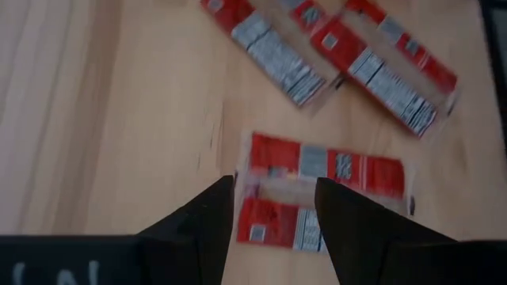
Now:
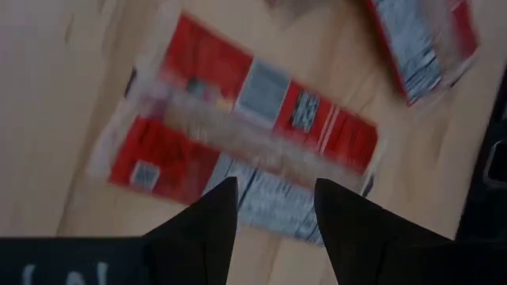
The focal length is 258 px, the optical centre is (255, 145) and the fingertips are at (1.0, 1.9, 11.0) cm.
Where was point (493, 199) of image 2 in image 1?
out of view
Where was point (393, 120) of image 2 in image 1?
[411, 152]
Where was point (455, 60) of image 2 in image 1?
[441, 97]
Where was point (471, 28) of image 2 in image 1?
[445, 72]
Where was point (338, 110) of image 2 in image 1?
[366, 158]
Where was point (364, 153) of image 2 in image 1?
[397, 181]
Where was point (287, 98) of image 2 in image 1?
[328, 161]
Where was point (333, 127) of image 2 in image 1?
[367, 170]
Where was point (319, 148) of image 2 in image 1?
[361, 187]
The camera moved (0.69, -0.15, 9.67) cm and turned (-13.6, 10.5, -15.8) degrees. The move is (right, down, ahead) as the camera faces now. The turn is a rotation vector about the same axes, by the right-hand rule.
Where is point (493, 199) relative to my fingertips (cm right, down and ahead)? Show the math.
In image 1: out of view, so can't triangulate
Depth by eye ≈ 24.4 cm
Right of the camera ≈ 22.9 cm
Down from the camera ≈ 5.3 cm
Offset = (right, down, depth) - fingertips = (22.9, 5.3, 24.4) - (1.0, 1.9, 11.0) = (21.9, 3.4, 13.4) cm
Between the fingers? no
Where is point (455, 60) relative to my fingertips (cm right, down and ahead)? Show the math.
In image 1: (441, 97)
Lens distortion: small
Without the rotation = (441, 97) rotated by (13.6, -10.5, 15.8) degrees = (397, 84)
Disparity in x = 397 - 455 = -58 px
Pixels from centre = 397 - 255 = 142 px
Depth = (focal length × move right - pixels from centre × move ahead) / disparity = (258 × 0.69 - 142 × 9.67) / (-58) = (178.02 - 1373.14) / (-58) = -1195.12 / (-58) = 20.6 cm
Right of the camera ≈ 16.3 cm
Down from the camera ≈ -6.8 cm
Offset = (right, down, depth) - fingertips = (16.3, -6.8, 20.6) - (1.0, 1.9, 11.0) = (15.3, -8.7, 9.6) cm
Between the fingers? no
